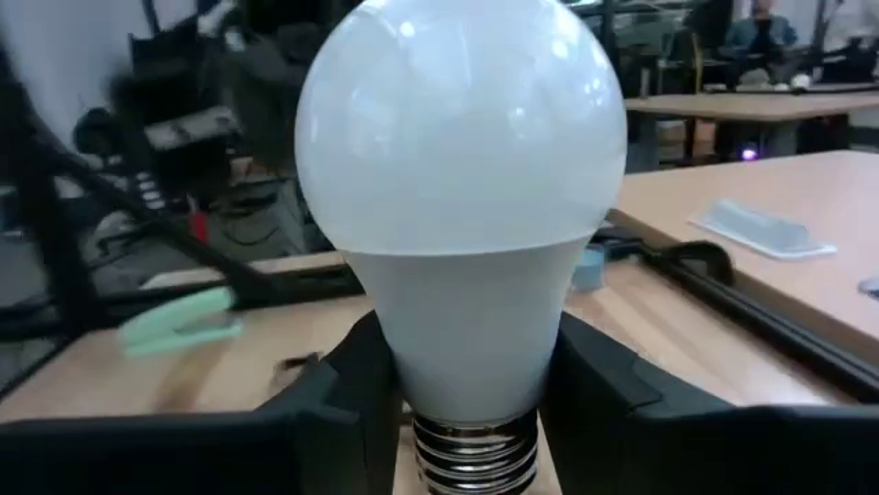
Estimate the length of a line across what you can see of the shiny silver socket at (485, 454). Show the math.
Actual size ≈ 2.5 cm
Edge pixels: (416, 458), (536, 452)
Size in the image = √((536 - 416)² + (458 - 452)²) = 120 px
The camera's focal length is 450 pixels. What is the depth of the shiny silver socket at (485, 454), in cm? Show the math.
Distance from the camera = focal length × actual size / size in the image = 450 × 2.5 / 120 = 9.4 cm
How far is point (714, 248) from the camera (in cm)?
52.4
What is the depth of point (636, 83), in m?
3.43
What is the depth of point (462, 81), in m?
0.06
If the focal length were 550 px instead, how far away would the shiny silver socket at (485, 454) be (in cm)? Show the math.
Distance from the camera = focal length × actual size / size in the image = 550 × 2.5 / 120 = 11.5 cm
